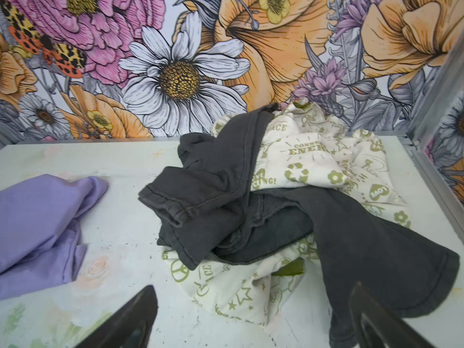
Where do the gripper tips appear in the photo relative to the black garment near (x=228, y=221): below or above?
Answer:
Below
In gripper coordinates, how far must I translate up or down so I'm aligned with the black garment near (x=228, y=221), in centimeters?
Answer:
Down by 6.2 centimeters
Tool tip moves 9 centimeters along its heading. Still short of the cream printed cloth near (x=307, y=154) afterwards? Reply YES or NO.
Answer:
YES
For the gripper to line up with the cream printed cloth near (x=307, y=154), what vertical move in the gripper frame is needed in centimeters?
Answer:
Up by 0.3 centimeters
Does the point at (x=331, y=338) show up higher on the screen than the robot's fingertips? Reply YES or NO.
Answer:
NO
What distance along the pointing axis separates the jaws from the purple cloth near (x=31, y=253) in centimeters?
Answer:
18.0 centimeters
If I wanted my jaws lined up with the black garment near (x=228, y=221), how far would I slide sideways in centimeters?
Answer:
Left by 2.8 centimeters
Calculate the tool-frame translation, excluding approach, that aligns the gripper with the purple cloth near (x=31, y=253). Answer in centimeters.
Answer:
Left by 36.0 centimeters, down by 14.8 centimeters
